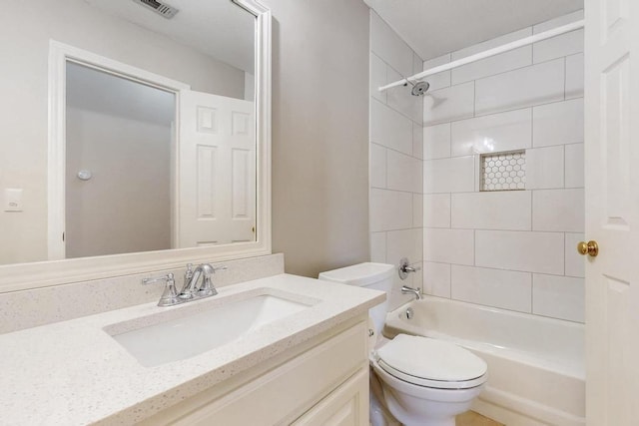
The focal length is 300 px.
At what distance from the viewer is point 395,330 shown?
178 cm

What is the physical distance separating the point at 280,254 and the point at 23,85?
902 millimetres

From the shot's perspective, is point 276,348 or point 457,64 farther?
point 457,64

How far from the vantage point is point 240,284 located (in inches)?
42.9

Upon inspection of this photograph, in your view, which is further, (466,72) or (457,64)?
(466,72)

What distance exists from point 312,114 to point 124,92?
780 millimetres

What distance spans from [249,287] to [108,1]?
0.95m

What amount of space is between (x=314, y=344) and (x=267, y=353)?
0.17m

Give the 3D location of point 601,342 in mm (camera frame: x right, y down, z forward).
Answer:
(964, 444, 1024)

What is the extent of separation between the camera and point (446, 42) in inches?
85.7

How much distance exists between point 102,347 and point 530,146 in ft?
7.82

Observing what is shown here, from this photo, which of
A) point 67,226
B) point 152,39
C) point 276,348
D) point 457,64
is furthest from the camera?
point 457,64

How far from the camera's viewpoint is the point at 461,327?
7.01 ft

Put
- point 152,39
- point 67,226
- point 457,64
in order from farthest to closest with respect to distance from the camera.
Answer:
point 457,64, point 152,39, point 67,226

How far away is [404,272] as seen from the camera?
209 centimetres

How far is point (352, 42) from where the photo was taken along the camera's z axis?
168 centimetres

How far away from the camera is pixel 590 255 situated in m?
1.07

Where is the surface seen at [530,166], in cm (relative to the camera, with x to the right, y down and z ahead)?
(139, -31, 197)

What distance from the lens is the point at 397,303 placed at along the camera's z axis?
2.03m

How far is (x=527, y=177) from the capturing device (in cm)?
199

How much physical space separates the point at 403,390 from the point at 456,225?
4.69 ft

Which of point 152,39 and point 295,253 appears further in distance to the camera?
point 295,253

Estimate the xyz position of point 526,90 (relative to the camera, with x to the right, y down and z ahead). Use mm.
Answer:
(1366, -810, 1977)
